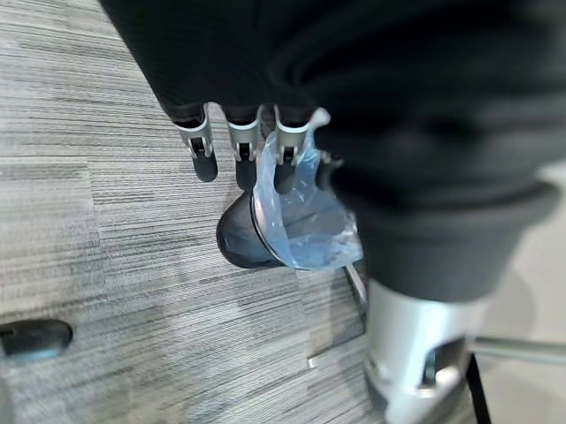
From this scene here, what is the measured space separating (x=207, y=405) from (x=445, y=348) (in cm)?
60.9

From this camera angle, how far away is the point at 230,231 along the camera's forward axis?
0.58 meters

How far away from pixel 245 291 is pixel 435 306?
58.2 cm

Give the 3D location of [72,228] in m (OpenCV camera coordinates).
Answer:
(-0.376, 0.001, 0.483)

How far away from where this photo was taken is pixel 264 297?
63.4cm

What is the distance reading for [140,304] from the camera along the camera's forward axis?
0.51 m

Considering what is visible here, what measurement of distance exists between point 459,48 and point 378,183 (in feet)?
0.08

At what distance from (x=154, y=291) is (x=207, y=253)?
0.398ft

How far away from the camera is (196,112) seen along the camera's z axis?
11.9 centimetres

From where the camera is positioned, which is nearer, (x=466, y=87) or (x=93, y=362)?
(x=466, y=87)

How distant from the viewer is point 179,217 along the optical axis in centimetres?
56.8

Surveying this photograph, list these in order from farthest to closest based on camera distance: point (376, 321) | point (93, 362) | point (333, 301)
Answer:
point (333, 301), point (93, 362), point (376, 321)

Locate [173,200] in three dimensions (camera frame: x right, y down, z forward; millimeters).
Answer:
(-235, -57, 568)

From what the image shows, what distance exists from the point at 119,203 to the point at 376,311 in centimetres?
57.0

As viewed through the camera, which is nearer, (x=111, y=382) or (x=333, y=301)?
(x=111, y=382)

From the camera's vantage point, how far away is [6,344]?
41.5cm

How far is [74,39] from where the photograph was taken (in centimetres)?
53.6

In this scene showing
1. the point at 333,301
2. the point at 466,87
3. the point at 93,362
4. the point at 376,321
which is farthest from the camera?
the point at 333,301

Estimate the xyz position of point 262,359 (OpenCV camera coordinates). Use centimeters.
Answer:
(-5.8, 29.1, 61.1)

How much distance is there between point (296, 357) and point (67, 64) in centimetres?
76.4

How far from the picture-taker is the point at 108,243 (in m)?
0.51

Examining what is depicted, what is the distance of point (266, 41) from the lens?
6.0cm

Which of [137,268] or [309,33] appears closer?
[309,33]
